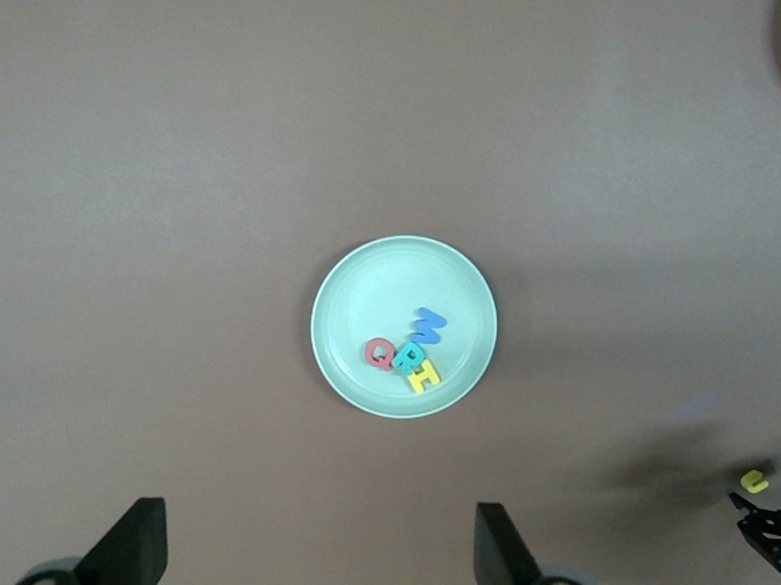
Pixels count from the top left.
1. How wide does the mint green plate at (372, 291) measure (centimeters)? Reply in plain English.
Measured across, the mint green plate at (372, 291) comes to 19.8 centimeters.
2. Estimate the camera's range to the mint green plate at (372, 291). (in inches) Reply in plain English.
From the lens, the mint green plate at (372, 291) is about 22.7 inches away.
